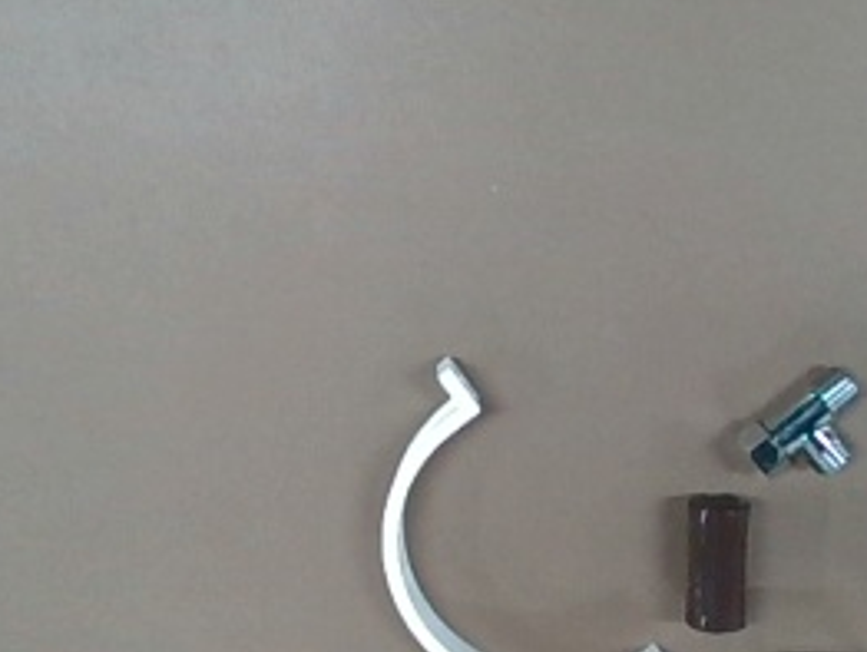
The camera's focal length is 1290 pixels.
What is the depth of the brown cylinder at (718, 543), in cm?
60.7
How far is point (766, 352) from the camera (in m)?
0.602
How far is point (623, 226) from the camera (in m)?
0.594
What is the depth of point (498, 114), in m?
0.588
